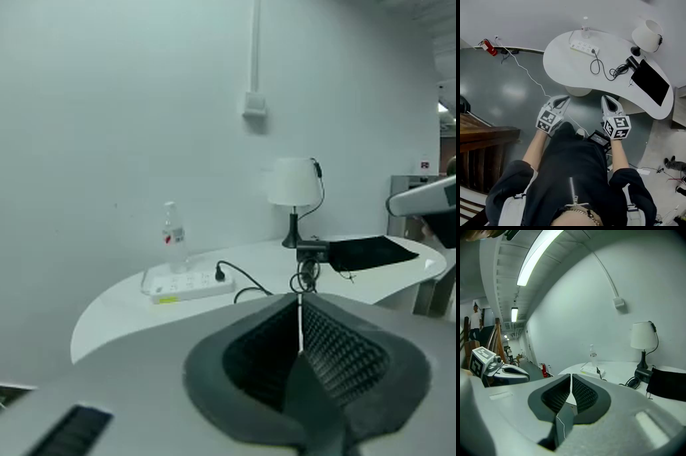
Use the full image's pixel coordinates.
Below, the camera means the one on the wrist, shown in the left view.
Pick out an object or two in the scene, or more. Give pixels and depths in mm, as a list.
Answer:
- strip [184, 281]: 589 mm

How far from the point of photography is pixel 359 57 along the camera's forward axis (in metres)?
0.711

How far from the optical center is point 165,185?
2.419ft

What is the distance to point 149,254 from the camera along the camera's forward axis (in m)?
0.786

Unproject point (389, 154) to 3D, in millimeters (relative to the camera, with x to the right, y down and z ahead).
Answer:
(1007, -457, 932)

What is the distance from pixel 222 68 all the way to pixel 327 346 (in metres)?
0.874

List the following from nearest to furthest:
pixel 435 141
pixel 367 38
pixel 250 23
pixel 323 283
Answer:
1. pixel 323 283
2. pixel 250 23
3. pixel 367 38
4. pixel 435 141

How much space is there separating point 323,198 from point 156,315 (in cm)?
82.9

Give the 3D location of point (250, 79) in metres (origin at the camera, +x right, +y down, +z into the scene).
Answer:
(0.053, -0.586, 0.673)

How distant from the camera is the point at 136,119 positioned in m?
0.652

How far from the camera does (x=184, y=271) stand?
691 mm

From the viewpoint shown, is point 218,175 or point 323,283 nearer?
point 323,283

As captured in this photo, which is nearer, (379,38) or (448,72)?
(379,38)

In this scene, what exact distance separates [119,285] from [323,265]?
2.147ft

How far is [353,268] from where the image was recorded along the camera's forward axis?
1.800 ft

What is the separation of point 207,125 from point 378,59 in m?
1.161

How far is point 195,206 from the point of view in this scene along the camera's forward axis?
78.1cm

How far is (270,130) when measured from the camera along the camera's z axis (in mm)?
755
